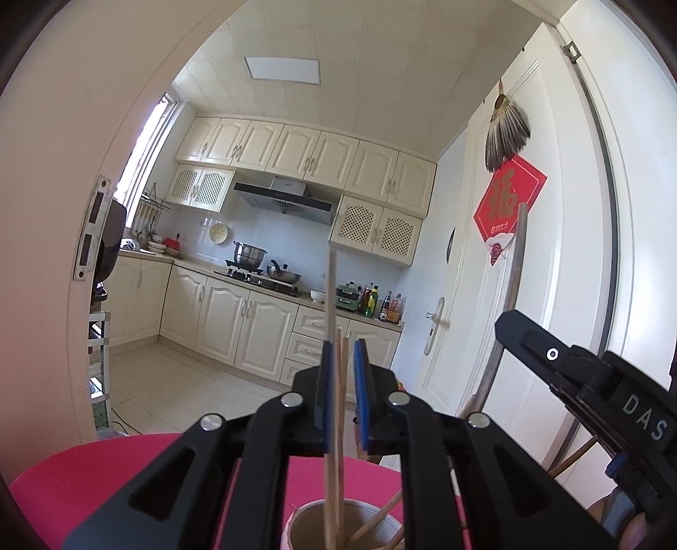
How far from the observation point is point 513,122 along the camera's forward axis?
593mm

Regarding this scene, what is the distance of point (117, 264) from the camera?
124.6 centimetres

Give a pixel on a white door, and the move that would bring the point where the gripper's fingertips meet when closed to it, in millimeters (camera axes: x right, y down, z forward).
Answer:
(558, 276), offset (446, -49, 263)

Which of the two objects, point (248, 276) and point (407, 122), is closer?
point (407, 122)

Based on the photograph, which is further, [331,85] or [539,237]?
[331,85]

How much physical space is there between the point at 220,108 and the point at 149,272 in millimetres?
1747

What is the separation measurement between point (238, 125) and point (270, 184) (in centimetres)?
76.2

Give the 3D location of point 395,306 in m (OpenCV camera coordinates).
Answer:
(0.454, 0.191, 2.111)

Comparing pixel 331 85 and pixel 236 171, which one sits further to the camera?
pixel 236 171

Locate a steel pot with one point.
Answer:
(250, 254)

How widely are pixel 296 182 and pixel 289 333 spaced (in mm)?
1298

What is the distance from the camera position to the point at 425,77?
117.9 cm

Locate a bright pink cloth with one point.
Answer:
[105, 474]

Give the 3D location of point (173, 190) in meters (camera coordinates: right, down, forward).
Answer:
(-1.770, -0.983, 2.219)

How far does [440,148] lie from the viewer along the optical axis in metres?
1.916

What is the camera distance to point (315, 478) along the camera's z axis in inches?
10.67

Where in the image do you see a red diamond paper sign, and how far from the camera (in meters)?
(507, 202), 0.659 meters

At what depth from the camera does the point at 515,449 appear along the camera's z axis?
0.049 metres

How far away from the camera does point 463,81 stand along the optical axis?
3.543 ft

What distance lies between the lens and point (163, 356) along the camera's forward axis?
1.717m

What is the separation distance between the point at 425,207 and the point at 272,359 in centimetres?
182.8

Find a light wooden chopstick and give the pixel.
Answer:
(331, 338)
